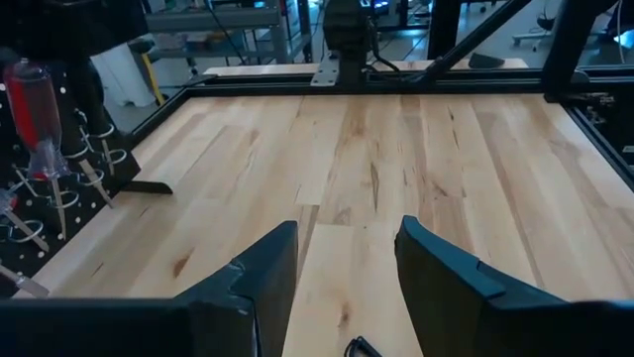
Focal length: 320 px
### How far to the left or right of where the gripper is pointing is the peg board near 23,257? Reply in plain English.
With respect to the gripper tips, the lateral displacement of the peg board near 23,257 is 308 mm to the left.

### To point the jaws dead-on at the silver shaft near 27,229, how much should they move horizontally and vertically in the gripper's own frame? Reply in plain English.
To center the silver shaft near 27,229 on the tool axis, the gripper moves 300 mm to the left and 96 mm down.

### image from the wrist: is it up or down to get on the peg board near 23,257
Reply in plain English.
In the gripper's camera frame, the direction toward the peg board near 23,257 is down.

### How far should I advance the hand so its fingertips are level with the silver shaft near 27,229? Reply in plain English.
The approach-axis offset between the TCP and the silver shaft near 27,229 is 182 mm.

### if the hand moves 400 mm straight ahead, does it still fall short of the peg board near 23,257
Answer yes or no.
No

